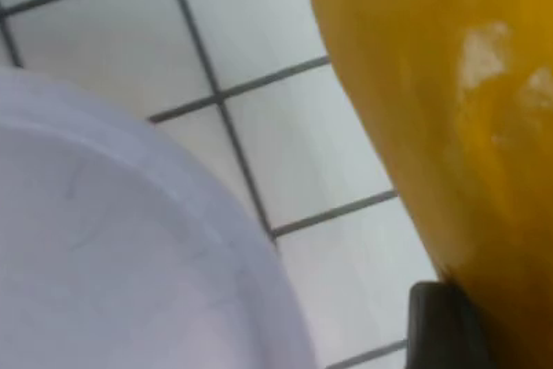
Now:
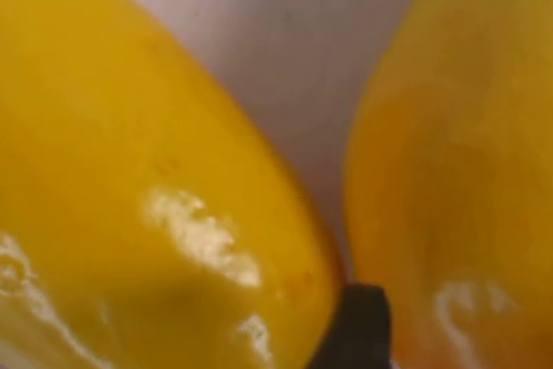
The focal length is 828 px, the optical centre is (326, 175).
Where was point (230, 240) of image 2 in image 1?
out of view
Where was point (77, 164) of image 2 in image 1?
out of view
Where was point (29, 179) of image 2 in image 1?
out of view
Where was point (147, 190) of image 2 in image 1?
out of view
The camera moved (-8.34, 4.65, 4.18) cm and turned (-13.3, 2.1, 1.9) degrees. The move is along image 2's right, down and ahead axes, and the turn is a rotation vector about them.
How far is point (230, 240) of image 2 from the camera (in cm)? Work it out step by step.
Match in image 1: out of view, so can't triangulate
Estimated depth ≈ 14.5 cm
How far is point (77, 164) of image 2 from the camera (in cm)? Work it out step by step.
Match in image 1: out of view, so can't triangulate
Estimated depth ≈ 13.6 cm
